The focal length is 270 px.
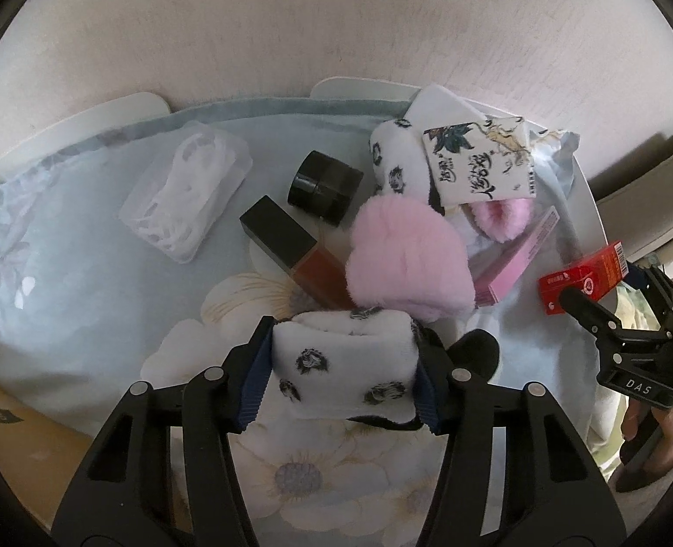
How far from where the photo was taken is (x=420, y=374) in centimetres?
8.2

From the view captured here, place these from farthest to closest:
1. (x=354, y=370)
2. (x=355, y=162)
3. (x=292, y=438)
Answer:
(x=355, y=162)
(x=292, y=438)
(x=354, y=370)

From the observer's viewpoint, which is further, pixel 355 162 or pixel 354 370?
pixel 355 162

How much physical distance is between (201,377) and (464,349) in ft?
0.39

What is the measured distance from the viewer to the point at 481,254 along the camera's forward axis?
170 millimetres

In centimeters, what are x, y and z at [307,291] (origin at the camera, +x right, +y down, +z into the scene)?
(-1.6, 1.0, 15.4)

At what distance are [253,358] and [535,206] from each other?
25.0 cm

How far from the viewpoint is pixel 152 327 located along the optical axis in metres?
0.15

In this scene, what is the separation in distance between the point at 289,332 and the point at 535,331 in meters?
0.18

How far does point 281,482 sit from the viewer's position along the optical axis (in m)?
0.12

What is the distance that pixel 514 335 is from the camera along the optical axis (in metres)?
0.16

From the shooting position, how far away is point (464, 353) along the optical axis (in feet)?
0.40

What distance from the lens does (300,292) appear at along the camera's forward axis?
157mm

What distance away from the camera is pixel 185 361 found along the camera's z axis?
14.2 cm

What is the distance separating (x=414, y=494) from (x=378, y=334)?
134 mm

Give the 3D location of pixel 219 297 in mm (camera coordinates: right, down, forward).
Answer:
(-72, 15, 154)

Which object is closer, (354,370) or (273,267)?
(354,370)

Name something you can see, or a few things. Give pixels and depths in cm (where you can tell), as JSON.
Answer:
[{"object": "squat black jar", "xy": [324, 187], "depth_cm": 15.4}, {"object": "clear plastic bag", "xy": [185, 189]}, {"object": "rolled white sock", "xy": [343, 364], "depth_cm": 8.8}, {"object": "pale blue cloth", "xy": [76, 250]}, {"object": "printed tissue pack", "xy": [482, 163]}, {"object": "square-capped bottle", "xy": [294, 250], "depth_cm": 15.0}]
